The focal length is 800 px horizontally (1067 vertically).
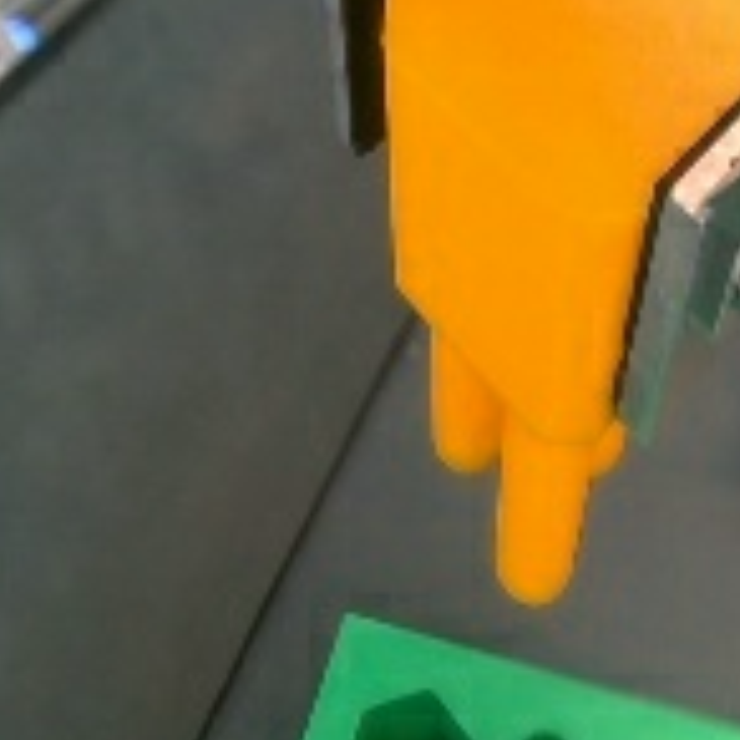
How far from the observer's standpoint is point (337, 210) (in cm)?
48.1

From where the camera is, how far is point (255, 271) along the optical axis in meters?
0.44

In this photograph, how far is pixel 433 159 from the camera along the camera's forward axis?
0.448 ft

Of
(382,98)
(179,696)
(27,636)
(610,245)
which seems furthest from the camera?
(179,696)

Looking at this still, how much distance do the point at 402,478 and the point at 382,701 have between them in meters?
0.13

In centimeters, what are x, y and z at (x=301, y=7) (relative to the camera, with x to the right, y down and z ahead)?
(-4.1, -16.7, 49.7)

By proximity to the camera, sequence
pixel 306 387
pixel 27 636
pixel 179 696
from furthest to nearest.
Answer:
pixel 306 387 > pixel 179 696 > pixel 27 636

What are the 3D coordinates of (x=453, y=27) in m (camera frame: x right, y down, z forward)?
(0.014, -0.043, 0.132)

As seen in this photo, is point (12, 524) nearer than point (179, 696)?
Yes

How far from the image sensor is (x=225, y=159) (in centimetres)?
44.7

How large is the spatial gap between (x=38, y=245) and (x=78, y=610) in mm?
126

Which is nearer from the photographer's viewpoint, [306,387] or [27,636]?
[27,636]

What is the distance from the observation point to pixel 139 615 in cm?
37.1

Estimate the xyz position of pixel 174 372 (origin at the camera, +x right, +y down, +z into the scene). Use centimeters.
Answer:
(-9.5, 0.1, 40.5)

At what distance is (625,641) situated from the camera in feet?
1.19

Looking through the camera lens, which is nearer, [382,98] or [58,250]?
[382,98]

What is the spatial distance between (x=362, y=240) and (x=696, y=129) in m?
0.38

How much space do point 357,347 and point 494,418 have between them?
11.18 inches

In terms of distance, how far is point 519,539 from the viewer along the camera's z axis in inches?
6.79

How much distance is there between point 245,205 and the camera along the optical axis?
44.7cm

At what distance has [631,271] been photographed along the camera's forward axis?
0.388ft

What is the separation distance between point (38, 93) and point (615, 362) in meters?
0.34

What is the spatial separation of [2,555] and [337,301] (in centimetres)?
20.1
